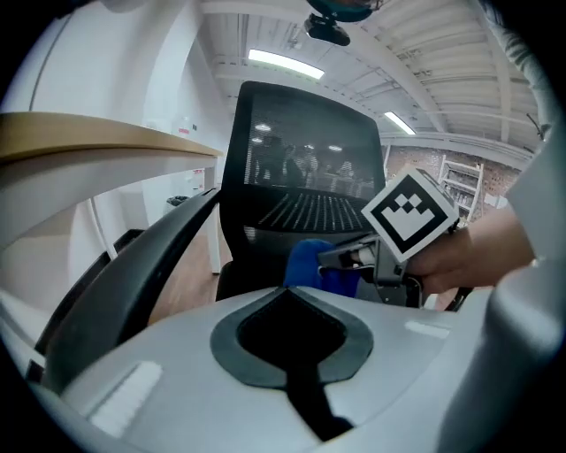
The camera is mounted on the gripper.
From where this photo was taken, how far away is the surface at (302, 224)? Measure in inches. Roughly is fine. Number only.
14
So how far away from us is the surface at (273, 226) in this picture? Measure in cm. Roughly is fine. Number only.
33
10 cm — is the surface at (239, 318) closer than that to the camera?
Yes
